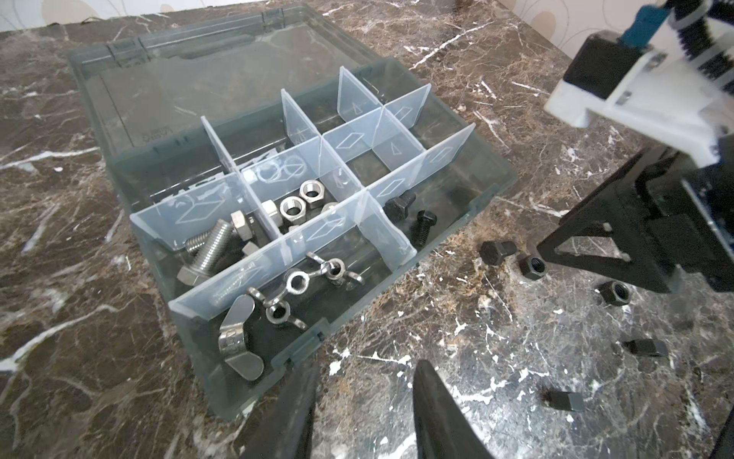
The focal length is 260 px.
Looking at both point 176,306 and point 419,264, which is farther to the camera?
point 419,264

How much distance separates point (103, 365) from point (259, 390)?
0.126 metres

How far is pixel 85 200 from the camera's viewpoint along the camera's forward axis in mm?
225

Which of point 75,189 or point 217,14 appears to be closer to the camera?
point 75,189

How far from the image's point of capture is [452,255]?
257mm

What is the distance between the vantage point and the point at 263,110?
0.800ft

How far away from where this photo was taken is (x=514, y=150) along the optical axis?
34.1 cm

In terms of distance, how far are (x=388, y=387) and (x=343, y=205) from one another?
0.135m

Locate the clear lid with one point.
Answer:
(178, 79)

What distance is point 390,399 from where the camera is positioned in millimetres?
195

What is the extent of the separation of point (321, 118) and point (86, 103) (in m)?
0.239

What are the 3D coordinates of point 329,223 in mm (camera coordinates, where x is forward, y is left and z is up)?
(203, 27, 4)

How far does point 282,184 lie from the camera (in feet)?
0.779

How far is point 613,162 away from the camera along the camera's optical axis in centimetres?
36.2

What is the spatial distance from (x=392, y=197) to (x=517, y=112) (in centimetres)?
27.0

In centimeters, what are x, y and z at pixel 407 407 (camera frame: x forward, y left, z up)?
(19.4, -3.3, -12.7)

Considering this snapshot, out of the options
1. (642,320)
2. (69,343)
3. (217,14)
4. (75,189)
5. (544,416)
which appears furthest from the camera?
(217,14)

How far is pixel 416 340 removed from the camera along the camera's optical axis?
216 mm
